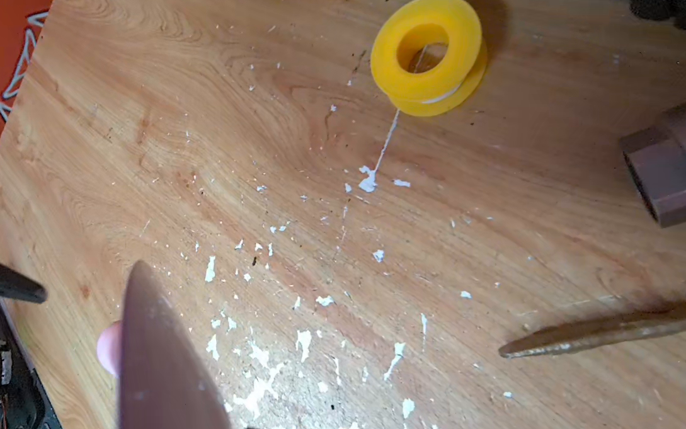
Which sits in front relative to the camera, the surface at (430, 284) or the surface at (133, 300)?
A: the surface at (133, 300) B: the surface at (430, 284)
A

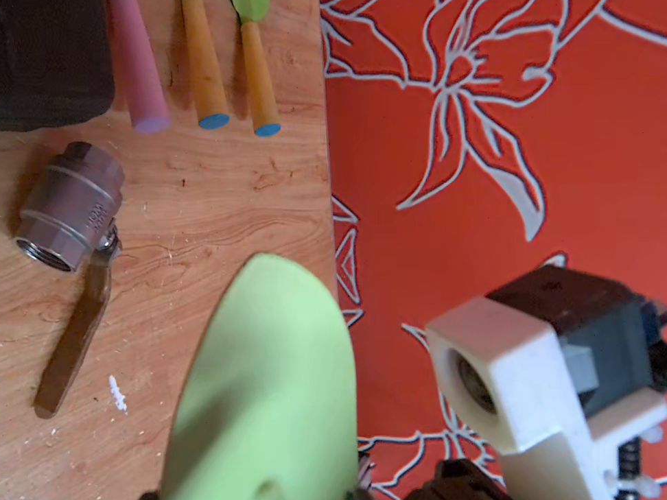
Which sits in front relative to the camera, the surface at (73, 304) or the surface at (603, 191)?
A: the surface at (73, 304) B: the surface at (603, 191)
A

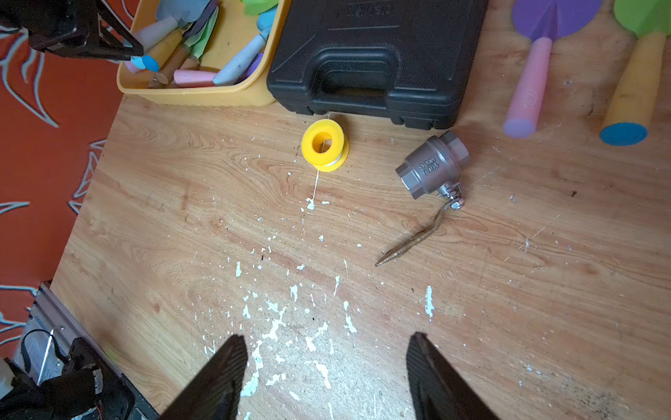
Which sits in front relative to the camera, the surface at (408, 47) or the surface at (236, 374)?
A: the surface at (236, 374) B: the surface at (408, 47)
A

